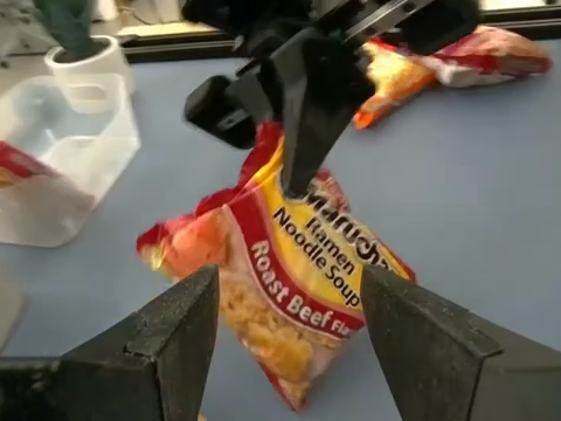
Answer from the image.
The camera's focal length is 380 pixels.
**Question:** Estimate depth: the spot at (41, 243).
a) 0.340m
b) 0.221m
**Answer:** a

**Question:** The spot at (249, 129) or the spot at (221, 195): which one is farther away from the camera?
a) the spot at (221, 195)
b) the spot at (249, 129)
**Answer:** b

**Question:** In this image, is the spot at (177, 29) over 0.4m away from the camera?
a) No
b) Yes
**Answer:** b

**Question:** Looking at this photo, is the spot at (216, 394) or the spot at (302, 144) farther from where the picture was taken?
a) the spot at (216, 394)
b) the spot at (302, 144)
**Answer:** a

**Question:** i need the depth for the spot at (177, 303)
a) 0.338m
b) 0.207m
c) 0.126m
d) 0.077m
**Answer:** d

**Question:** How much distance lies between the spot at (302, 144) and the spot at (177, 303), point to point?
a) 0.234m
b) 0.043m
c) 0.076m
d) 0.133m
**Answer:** d

